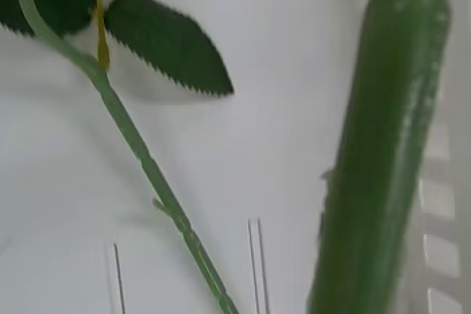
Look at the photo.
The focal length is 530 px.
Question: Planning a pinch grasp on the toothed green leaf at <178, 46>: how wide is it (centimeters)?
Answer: 2.4 centimeters.

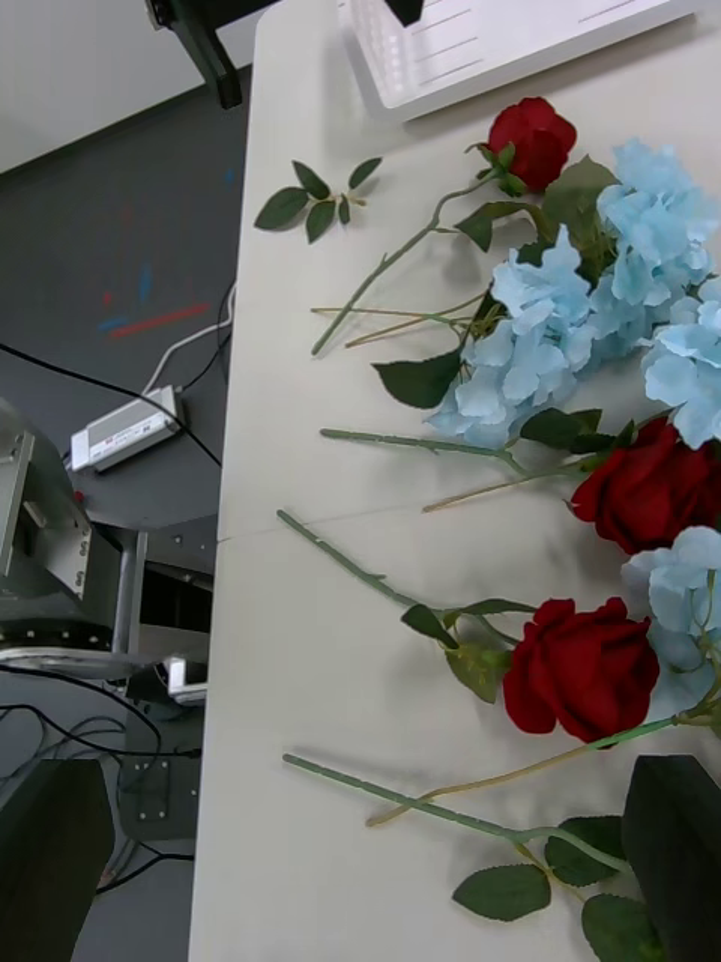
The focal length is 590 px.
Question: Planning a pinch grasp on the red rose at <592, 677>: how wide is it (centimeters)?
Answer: 8.7 centimeters.

